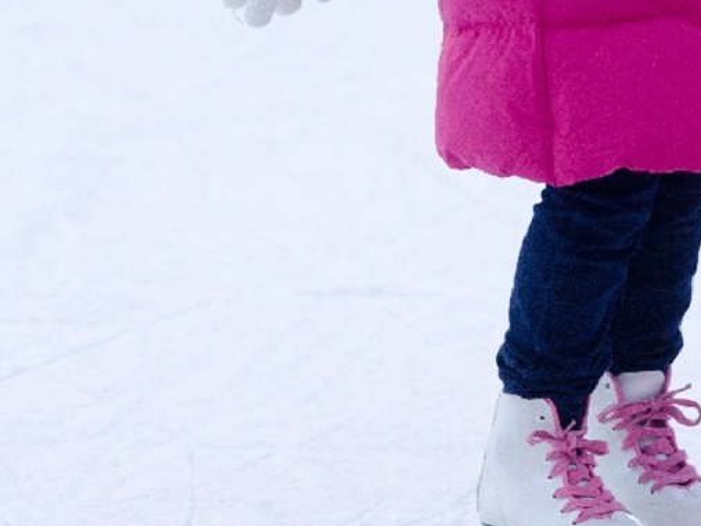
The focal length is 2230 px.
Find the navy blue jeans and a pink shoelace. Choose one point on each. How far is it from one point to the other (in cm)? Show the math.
Navy blue jeans: at (604, 281), depth: about 218.5 cm
Pink shoelace: at (657, 438), depth: about 231.9 cm
Difference across the image: about 17.2 cm
Depth difference = 231.9 - 218.5 = 13.4 cm
Straight-line distance = sqrt(difference across the image^2 + depth difference^2) = sqrt(17.2^2 + 13.4^2) = 21.8 cm
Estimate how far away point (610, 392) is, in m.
2.330
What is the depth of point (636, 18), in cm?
204.8
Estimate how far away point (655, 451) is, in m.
2.316
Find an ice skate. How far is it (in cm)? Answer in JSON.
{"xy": [556, 511], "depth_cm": 225.1}
